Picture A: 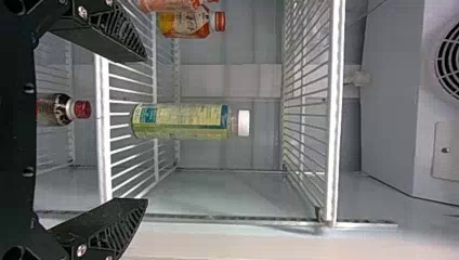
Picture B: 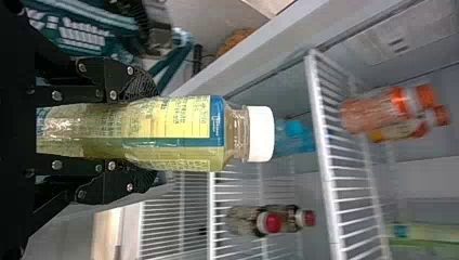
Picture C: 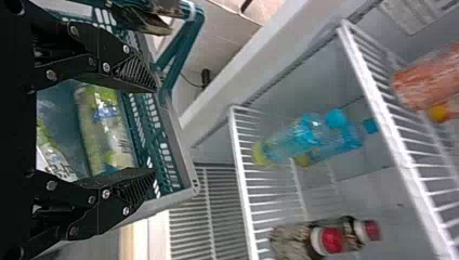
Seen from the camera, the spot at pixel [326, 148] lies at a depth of 0.521 meters.
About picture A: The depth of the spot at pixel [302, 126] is 0.435 meters.
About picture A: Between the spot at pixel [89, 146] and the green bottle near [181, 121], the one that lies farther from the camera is the spot at pixel [89, 146].
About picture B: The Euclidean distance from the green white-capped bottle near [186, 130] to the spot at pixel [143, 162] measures 0.039 meters.
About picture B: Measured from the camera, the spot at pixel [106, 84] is 0.132 meters away.
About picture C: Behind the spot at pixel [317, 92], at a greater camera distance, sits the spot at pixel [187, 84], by 0.984 meters.
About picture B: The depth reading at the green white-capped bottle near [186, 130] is 0.139 meters.
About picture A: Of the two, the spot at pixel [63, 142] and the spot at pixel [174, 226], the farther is the spot at pixel [63, 142].
